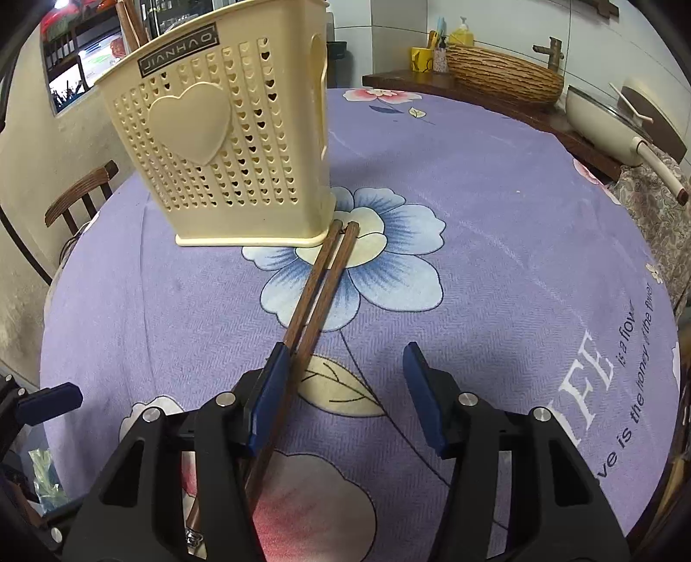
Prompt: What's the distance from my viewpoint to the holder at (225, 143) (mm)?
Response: roughly 120 millimetres

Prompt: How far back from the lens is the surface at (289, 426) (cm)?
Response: roughly 11.0 centimetres

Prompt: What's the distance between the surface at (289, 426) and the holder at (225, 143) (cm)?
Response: roughly 14.9 centimetres

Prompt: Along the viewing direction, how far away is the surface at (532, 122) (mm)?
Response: roughly 436 millimetres

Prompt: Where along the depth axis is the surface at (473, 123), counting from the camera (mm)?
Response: roughly 334 millimetres

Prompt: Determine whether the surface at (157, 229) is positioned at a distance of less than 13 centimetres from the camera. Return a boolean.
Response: false

